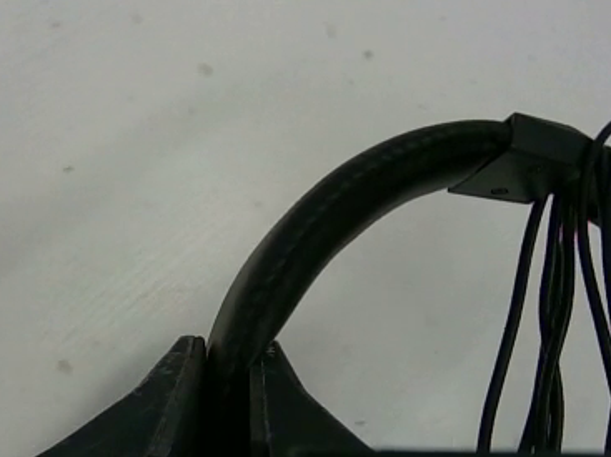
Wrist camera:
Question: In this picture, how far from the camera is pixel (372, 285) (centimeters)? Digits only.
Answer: 37.2

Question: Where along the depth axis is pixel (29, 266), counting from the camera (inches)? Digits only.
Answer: 11.8

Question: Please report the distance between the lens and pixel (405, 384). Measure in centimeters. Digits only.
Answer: 36.3

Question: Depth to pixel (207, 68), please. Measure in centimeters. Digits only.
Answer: 36.9

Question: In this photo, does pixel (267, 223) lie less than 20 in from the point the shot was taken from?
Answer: Yes

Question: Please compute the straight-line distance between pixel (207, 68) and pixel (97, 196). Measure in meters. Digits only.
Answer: 0.100

